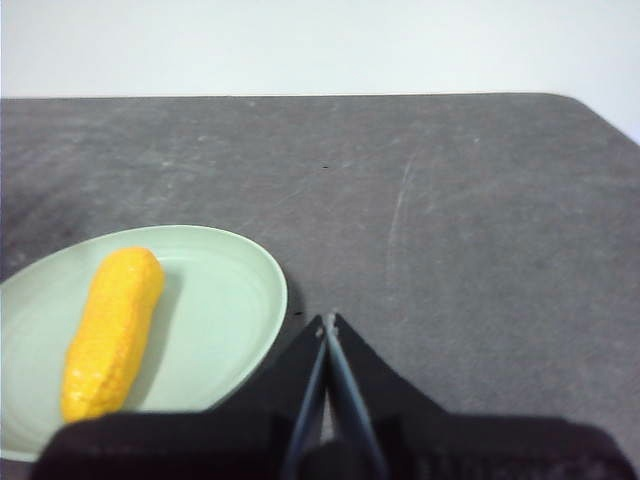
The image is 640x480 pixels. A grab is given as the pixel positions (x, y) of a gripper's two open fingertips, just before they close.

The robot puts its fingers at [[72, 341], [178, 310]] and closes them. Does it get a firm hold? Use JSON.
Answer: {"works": true}

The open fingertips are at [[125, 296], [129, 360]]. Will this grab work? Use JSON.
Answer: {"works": false, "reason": "too_narrow"}

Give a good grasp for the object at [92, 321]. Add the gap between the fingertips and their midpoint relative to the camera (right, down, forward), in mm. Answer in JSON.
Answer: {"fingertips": [[51, 357], [193, 306]], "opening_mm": 86, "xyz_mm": [-128, 59, 289]}

